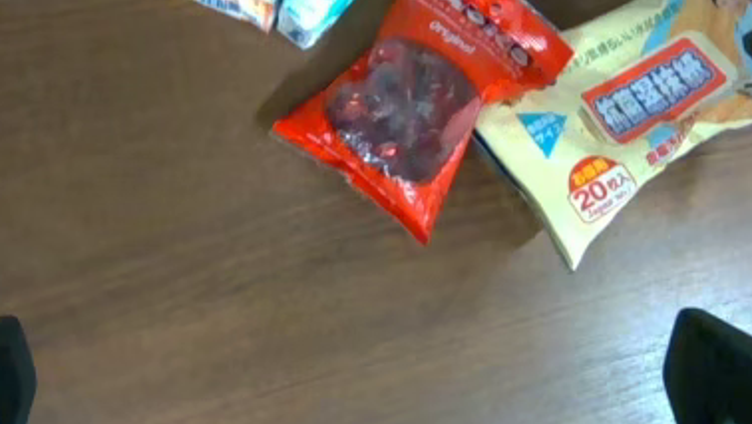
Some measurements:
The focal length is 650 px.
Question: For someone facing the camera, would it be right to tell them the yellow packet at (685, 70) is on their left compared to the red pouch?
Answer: Yes.

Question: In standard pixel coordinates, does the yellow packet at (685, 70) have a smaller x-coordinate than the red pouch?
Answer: No.

